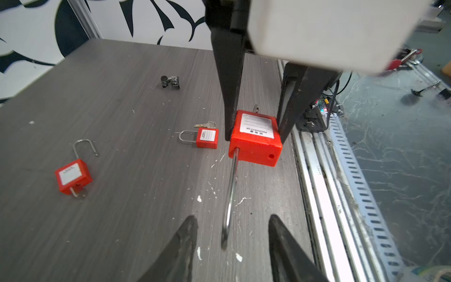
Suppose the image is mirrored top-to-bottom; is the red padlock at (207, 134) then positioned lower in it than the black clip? no
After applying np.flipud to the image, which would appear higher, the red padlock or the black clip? the red padlock
